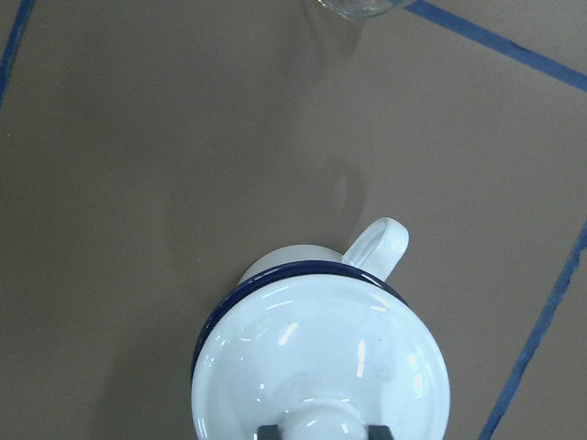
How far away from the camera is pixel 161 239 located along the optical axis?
28.2 cm

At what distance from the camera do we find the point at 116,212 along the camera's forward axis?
28.0 centimetres

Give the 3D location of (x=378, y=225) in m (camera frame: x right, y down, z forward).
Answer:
(0.047, 0.002, 0.237)

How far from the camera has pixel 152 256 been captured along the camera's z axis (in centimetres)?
28.3

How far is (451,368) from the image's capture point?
0.29 meters

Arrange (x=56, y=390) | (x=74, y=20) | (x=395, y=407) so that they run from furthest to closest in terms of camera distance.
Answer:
1. (x=56, y=390)
2. (x=74, y=20)
3. (x=395, y=407)

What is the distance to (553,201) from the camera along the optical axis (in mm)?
284

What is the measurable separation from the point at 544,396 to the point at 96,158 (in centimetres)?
34.5

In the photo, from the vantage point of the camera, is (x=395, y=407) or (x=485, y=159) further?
(x=485, y=159)

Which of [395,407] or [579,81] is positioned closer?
[395,407]

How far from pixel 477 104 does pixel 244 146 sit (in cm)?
15.4

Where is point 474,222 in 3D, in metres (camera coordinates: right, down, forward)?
(0.121, 0.000, 0.285)

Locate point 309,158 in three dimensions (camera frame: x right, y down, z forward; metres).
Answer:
(0.010, -0.042, 0.279)

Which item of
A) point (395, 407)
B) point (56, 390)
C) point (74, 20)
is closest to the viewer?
point (395, 407)

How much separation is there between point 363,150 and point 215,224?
4.27 inches

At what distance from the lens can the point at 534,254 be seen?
28.8 cm

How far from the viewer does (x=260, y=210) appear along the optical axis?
0.925 feet

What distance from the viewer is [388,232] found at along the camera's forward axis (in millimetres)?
218

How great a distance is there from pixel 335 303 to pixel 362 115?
0.482 feet

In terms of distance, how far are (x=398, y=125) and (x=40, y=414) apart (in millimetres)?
312

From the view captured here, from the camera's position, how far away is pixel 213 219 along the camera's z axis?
0.28 meters

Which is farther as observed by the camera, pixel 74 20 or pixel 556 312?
pixel 556 312

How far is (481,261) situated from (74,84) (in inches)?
11.45
